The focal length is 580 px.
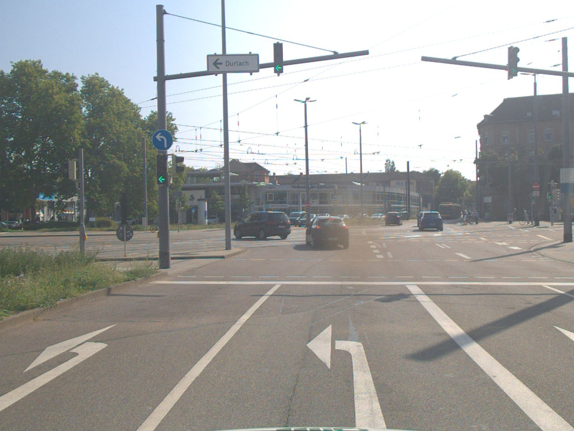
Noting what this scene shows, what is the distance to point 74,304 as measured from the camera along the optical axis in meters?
9.65

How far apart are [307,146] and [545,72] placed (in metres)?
48.7

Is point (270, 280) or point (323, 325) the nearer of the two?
point (323, 325)

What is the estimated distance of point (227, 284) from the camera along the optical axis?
42.3 ft

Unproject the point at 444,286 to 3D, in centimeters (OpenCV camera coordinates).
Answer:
(349, 148, 1281)

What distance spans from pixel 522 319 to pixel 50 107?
65884 mm

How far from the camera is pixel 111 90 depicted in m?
79.5

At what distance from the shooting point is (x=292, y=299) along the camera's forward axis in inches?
420

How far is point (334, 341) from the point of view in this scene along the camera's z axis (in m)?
7.03

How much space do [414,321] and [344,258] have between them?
1299cm

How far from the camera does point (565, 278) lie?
14.5m

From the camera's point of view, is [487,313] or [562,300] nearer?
[487,313]

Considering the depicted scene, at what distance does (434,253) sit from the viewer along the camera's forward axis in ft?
77.1

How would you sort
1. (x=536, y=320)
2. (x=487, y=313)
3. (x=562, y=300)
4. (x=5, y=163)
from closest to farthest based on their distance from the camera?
1. (x=536, y=320)
2. (x=487, y=313)
3. (x=562, y=300)
4. (x=5, y=163)

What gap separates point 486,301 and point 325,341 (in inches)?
181

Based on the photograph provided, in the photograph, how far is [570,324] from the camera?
839 cm

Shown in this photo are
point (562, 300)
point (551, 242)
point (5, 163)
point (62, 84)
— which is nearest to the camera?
point (562, 300)

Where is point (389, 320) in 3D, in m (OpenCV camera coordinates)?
(1.52, 1.48, 8.55)

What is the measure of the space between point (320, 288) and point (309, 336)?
4.73 meters

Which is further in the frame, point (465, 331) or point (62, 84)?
point (62, 84)

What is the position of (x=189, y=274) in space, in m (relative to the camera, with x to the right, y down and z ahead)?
(-2.53, 1.46, 15.05)

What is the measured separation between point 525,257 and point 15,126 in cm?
6465

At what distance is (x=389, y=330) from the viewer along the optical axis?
8.01 m
